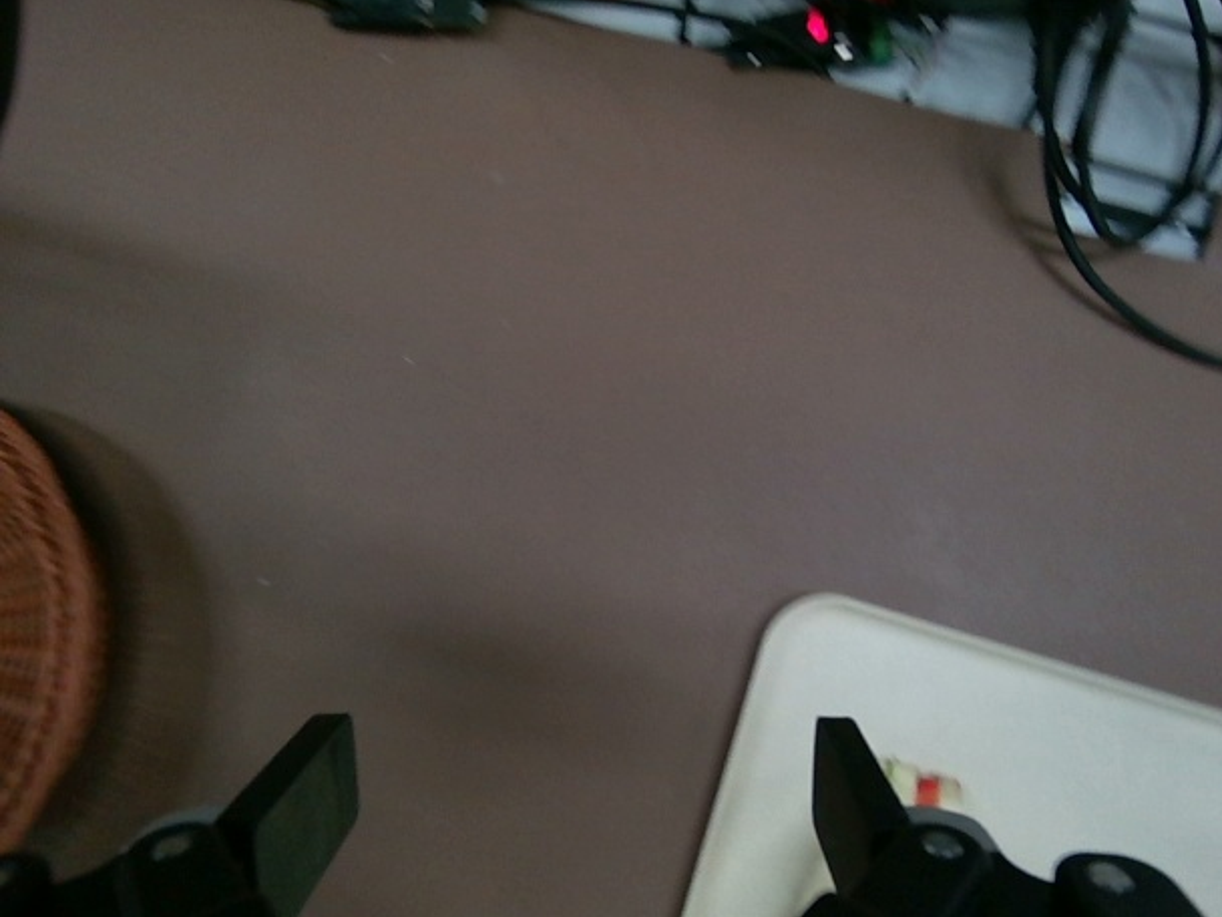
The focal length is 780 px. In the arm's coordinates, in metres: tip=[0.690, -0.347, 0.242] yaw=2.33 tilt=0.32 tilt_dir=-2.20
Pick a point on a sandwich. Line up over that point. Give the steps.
Sandwich: at (929, 789)
Where the gripper would land: (652, 647)
Offset right in the picture ≈ 0.136 m
Offset up in the picture ≈ -0.071 m
Picture right, in the arm's axes = (cos(yaw), sin(yaw)) = (cos(2.33), sin(2.33)) = (-0.688, 0.725)
Picture up, in the arm's axes = (-sin(yaw), cos(yaw)) = (-0.725, -0.688)
Move = offset right · picture right + offset up · picture up = 0.136 · (-0.688, 0.725) + (-0.071) · (-0.725, -0.688) = (-0.042, 0.147) m
New position = tip + move = (0.690, -0.347) + (-0.042, 0.147) = (0.648, -0.200) m
Distance to move = √((-0.042)² + 0.147²) = 0.153 m
Lined up before the move (within 0.02 m)? 0.153 ≥ 0.02, so no
